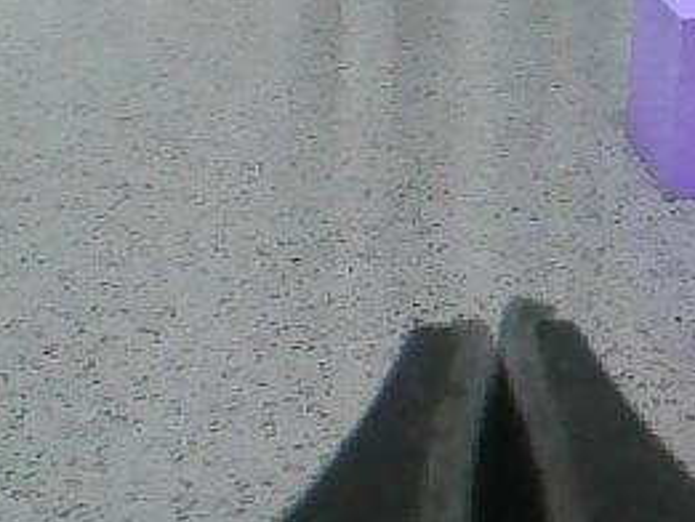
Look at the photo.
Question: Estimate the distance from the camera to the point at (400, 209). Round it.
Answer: 16 inches

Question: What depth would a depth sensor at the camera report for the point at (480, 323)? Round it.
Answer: 5 inches

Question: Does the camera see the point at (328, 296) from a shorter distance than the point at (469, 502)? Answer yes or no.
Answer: No

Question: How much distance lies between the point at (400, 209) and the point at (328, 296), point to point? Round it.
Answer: 2 inches

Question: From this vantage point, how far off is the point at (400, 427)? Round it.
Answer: 4 inches

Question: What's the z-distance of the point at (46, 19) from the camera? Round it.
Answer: 24 inches

